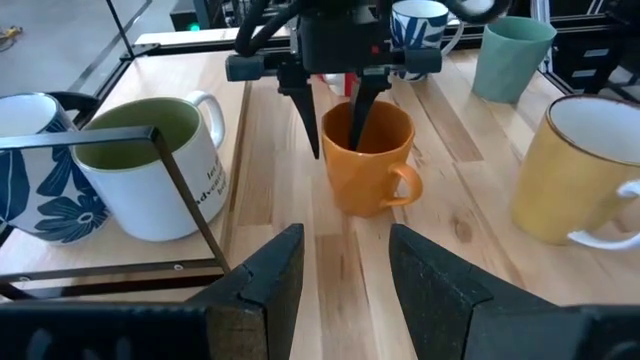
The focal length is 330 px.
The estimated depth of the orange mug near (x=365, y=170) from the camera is 29 cm.
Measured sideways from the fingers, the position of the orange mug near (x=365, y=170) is 3 cm right.
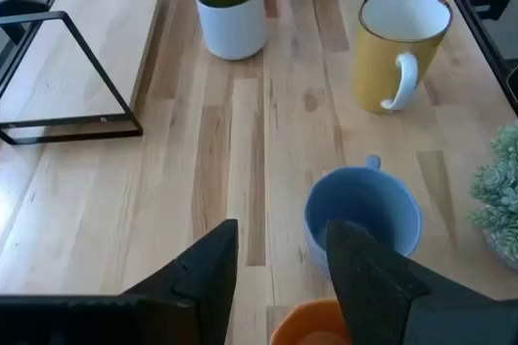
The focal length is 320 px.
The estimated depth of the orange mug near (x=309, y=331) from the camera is 28 cm.
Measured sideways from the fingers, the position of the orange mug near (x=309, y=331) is 4 cm right.
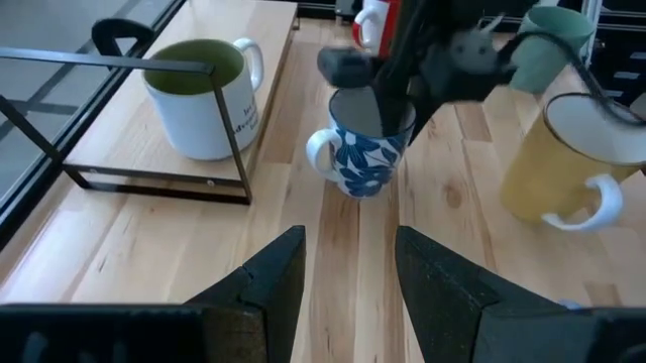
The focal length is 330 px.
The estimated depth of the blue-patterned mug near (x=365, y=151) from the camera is 30 cm.
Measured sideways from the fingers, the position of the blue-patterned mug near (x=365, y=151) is 3 cm right.
